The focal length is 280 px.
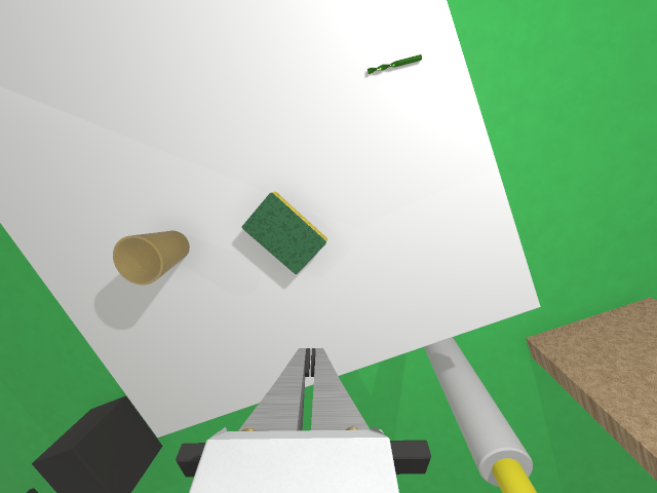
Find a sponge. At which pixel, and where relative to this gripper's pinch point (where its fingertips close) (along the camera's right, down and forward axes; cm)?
(284, 232), offset (-5.3, -7.5, 24.3)

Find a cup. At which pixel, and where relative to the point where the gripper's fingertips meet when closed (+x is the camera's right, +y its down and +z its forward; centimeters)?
[146, 259], offset (-25.7, -3.6, 25.6)

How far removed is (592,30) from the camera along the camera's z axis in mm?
994

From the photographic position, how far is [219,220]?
41.9 centimetres

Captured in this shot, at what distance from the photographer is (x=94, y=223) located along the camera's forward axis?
0.43m

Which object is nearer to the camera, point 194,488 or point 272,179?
point 194,488

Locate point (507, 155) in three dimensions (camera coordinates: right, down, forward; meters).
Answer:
(0.726, -0.368, 1.117)

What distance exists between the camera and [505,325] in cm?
130.5

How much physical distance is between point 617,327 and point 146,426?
241.5 cm

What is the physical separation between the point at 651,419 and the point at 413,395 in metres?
0.85

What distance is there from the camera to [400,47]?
0.35m

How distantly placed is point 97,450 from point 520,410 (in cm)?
212.0

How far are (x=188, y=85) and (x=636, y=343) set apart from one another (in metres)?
1.65

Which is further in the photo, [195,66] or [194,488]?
[195,66]

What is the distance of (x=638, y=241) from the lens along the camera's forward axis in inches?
46.06

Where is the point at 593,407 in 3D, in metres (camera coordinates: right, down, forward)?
(0.931, 0.564, 0.968)

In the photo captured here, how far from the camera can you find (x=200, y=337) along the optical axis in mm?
475

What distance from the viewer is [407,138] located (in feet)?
1.22

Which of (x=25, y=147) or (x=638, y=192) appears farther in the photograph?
(x=638, y=192)
